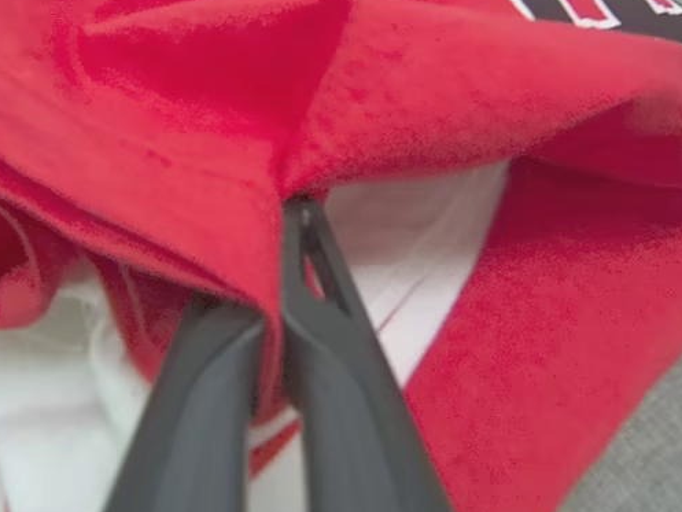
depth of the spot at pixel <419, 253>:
14.3 cm
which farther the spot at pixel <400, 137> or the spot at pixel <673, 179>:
The spot at pixel <673, 179>
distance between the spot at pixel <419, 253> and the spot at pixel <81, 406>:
7.2 cm
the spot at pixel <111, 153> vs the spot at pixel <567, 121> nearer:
The spot at pixel <111, 153>
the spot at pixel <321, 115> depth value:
11.2 cm
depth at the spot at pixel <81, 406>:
11.1 cm
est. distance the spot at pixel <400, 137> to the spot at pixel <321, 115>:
1.4 cm
